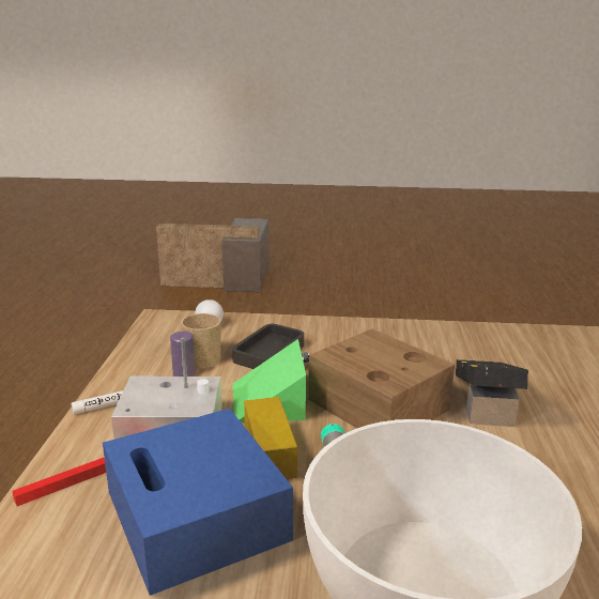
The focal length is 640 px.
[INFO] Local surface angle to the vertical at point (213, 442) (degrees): 90
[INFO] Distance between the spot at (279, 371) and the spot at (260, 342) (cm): 16
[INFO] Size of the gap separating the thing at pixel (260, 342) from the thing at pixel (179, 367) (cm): 6
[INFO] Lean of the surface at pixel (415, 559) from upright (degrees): 90
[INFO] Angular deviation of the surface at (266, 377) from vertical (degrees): 54
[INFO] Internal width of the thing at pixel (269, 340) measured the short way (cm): 5
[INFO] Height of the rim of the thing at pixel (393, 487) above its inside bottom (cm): 9
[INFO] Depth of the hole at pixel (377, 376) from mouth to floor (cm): 1
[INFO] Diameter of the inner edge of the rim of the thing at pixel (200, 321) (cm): 5
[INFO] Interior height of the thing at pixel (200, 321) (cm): 5
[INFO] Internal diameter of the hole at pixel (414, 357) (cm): 3
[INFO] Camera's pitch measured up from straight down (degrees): 67
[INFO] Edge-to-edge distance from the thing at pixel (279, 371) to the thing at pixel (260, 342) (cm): 3
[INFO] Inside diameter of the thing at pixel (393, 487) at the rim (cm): 20
